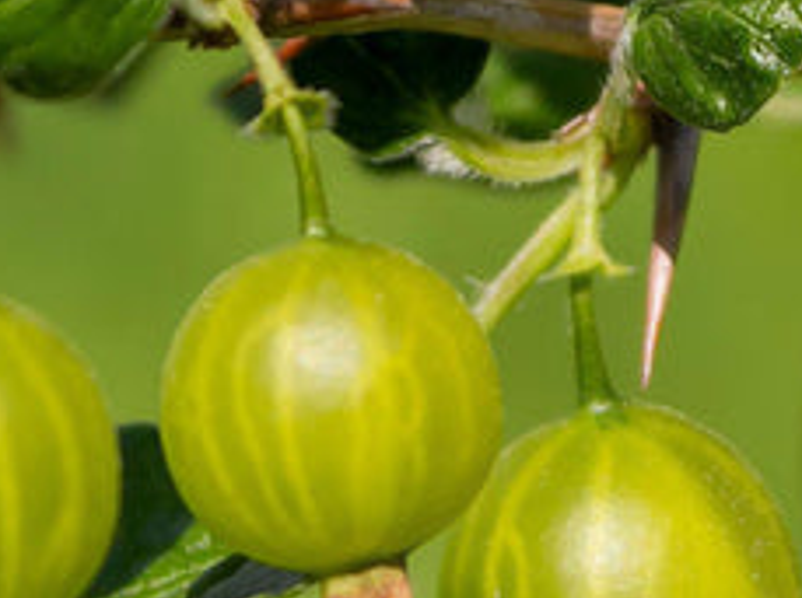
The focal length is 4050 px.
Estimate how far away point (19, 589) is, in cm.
14.7
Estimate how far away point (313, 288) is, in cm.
15.3
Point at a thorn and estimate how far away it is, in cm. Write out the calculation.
Location: (667, 229)
Endpoints: (642, 389), (677, 124)
Span in pixels = √((677 - 642)² + (389 - 124)²) = 267 px
Actual span ≈ 1.1 cm
Distance = focal length × actual span / span in pixels = 4050 × 1.1 / 267 = 16.7 cm
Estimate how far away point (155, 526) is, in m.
0.178
